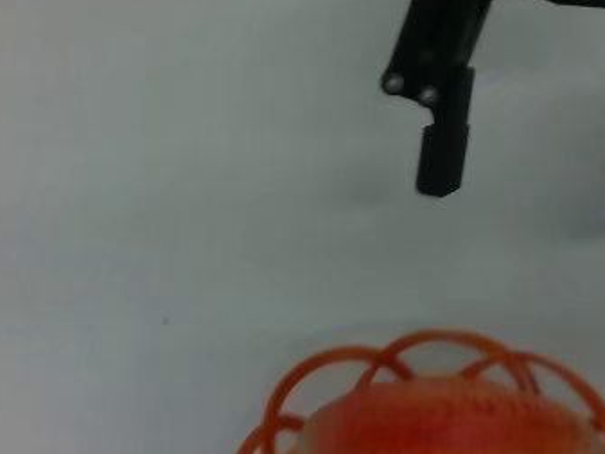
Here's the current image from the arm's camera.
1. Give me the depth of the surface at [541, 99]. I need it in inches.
14.5 inches
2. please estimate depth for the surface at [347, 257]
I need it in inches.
13.8 inches
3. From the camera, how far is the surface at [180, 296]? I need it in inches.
14.0 inches
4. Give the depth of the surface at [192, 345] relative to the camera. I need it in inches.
13.5 inches
